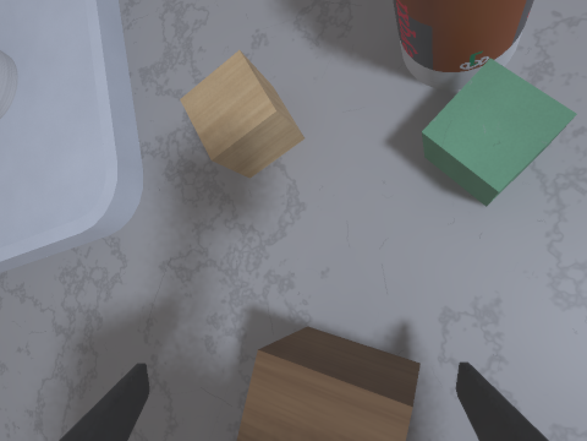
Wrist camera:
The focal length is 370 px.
distance camera to the point at <258, 48> (centimetres): 19
distance from the point at <213, 243> to the point at <572, 223> (centimetres): 15
depth to the cube located at <241, 118> (centimetres): 15
the block located at <328, 391> camera range (centimetres): 11
which nearer the point at <169, 271> vs the tray located at <28, 146>: point at <169, 271>
sensor-to-point at <176, 279> distance (centimetres): 19
the point at <572, 223> observed depth (centimetres): 13
